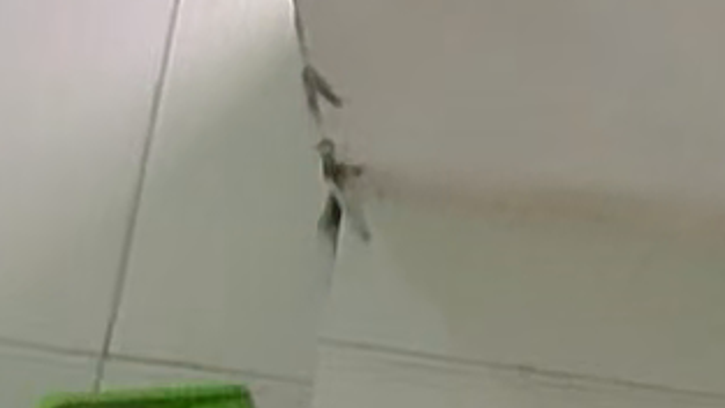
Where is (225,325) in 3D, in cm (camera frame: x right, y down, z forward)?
(-13.6, 12.2, 143.7)

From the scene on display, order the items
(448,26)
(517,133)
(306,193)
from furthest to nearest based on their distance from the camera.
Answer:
(306,193)
(517,133)
(448,26)

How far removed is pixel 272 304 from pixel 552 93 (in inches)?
22.78

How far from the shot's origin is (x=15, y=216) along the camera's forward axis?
1.49 metres

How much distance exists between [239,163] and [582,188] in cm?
47.7

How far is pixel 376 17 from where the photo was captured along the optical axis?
87.5 centimetres

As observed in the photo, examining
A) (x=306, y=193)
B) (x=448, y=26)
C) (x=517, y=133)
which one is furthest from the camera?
(x=306, y=193)

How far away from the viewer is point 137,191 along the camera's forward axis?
1.47 m

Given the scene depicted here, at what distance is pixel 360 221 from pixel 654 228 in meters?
0.23

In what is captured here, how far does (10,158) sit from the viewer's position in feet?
4.91

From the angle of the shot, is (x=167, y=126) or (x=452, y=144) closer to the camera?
(x=452, y=144)

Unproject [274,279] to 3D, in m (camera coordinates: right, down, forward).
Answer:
(-0.087, 0.075, 1.433)

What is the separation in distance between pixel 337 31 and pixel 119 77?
0.61 m

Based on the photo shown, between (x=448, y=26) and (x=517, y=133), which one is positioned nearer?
(x=448, y=26)

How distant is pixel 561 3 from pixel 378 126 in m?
0.26

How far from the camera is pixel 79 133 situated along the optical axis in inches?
58.38

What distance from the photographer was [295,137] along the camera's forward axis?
142.6 centimetres

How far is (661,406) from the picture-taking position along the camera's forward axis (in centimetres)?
105.9

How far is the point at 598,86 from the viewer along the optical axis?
0.89 m

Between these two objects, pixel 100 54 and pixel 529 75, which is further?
pixel 100 54

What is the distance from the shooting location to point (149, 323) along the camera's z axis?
144.7 centimetres

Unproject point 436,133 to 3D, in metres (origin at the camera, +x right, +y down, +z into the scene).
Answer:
(0.053, -0.050, 1.018)
